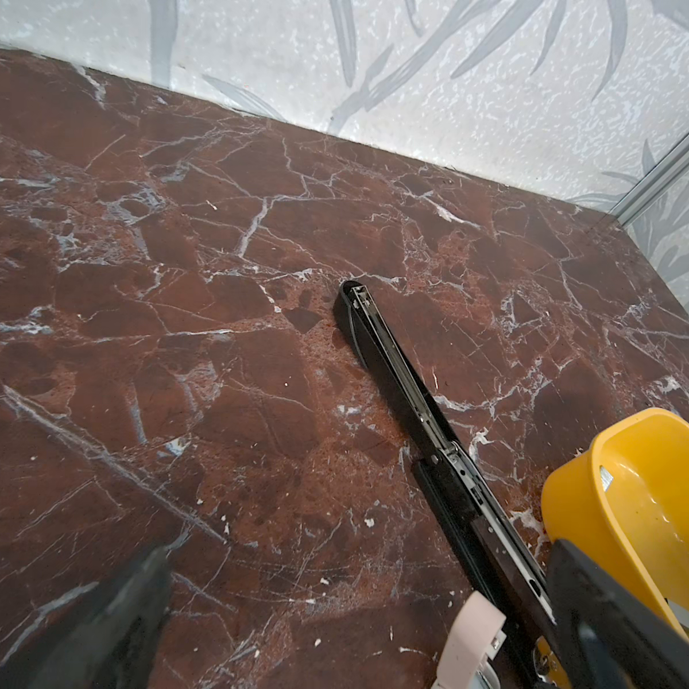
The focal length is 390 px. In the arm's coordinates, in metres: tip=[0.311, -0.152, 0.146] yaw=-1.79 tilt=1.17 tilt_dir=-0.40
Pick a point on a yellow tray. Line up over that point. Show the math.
Yellow tray: at (647, 500)
Going straight down, the gripper lands at: (249, 621)
Gap right in the picture ≈ 0.338 m
Gap up in the picture ≈ 0.090 m
Picture right, in the arm's axes = (cos(yaw), sin(yaw)) = (cos(-1.79), sin(-1.79)) = (-0.217, -0.976)
Picture up, in the arm's axes = (-sin(yaw), cos(yaw)) = (0.976, -0.217)
Move = gap right * picture right + gap up * picture up = 0.338 * (-0.217, -0.976) + 0.090 * (0.976, -0.217) = (0.014, -0.349) m
Goal = tip + move = (0.311, -0.152) + (0.014, -0.349) = (0.325, -0.501) m
Length of the move = sqrt(0.014^2 + (-0.349)^2) = 0.349 m
Already lined up (within 0.02 m)? 0.349 >= 0.02, so no
